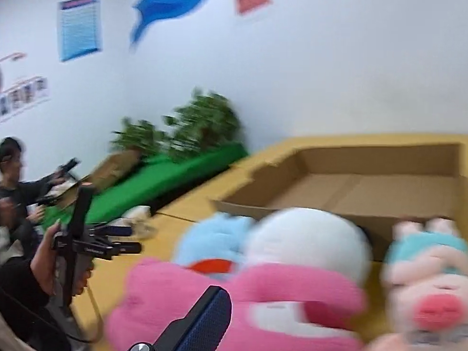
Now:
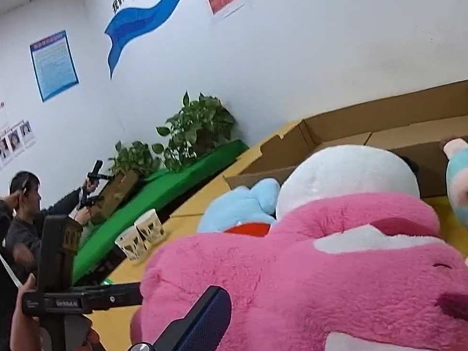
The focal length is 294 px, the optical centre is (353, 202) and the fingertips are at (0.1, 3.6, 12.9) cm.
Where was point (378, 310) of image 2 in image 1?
out of view
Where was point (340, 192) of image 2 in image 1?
[292, 259]
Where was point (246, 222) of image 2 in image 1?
[215, 257]
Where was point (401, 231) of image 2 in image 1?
[316, 317]
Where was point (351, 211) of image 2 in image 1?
[291, 284]
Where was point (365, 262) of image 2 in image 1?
[275, 341]
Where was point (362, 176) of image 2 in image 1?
[314, 249]
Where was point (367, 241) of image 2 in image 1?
[284, 323]
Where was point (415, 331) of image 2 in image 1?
out of view
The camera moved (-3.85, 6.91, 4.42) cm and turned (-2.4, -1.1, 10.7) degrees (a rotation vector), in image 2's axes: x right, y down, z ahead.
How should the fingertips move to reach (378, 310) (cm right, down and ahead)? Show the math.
In image 1: out of view, so can't triangulate
Depth ≈ 12.9 cm
Right of the camera ≈ 1.2 cm
Down from the camera ≈ 5.0 cm
From the fingertips = (right, down, depth) − fingertips = (1.2, 5.0, 12.9) − (0.1, 3.6, 12.9) = (1.1, 1.4, 0.0) cm
Between the fingers? maybe
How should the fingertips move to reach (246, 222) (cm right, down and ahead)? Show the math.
In image 1: (215, 257)
Lens distortion: too large to triangulate
Depth ≈ 32.5 cm
Right of the camera ≈ -12.4 cm
Down from the camera ≈ 2.3 cm
From the fingertips = (right, down, depth) − fingertips = (-12.4, 2.3, 32.5) − (0.1, 3.6, 12.9) = (-12.5, -1.3, 19.6) cm
Between the fingers? no
